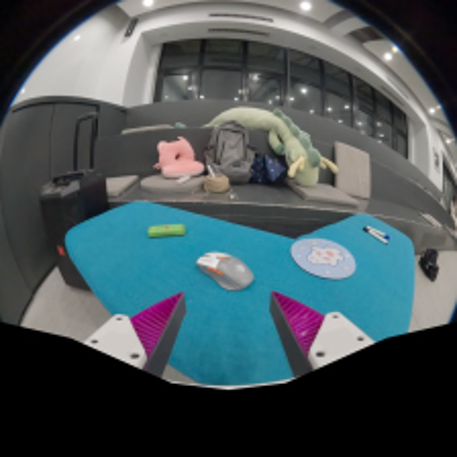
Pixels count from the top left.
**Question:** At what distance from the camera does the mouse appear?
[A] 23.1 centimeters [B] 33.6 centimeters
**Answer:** [B] 33.6 centimeters

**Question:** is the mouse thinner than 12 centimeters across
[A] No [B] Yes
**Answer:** [B] Yes

